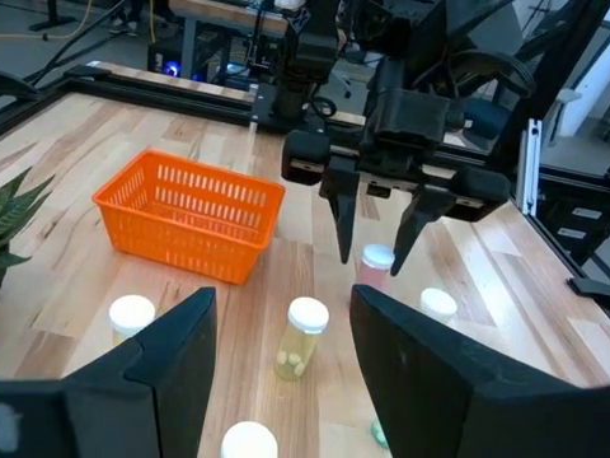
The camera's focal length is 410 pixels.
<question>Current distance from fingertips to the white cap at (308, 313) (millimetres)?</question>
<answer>167 millimetres</answer>
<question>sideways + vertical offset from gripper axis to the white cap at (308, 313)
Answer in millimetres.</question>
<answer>right by 27 millimetres; down by 87 millimetres</answer>
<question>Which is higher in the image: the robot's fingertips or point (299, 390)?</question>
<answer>the robot's fingertips</answer>
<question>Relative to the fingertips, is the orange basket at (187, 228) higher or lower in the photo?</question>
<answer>higher</answer>
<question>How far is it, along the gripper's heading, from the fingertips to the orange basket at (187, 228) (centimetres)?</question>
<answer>21.7 centimetres</answer>
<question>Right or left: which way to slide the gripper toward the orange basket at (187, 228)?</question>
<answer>left</answer>
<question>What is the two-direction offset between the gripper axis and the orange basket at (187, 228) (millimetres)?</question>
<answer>left by 62 millimetres; down by 55 millimetres</answer>
